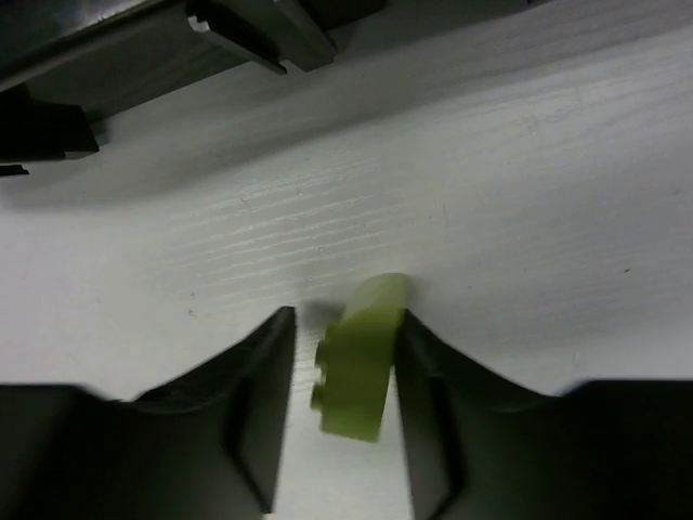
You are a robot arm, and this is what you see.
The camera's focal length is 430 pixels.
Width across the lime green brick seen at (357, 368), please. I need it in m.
I'd say 0.023 meters.
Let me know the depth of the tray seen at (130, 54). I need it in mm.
I'd estimate 95 millimeters.
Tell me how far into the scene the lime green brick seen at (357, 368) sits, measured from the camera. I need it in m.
0.124 meters from the camera.
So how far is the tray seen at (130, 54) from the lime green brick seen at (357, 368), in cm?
Roughly 9.8 centimeters in a straight line.
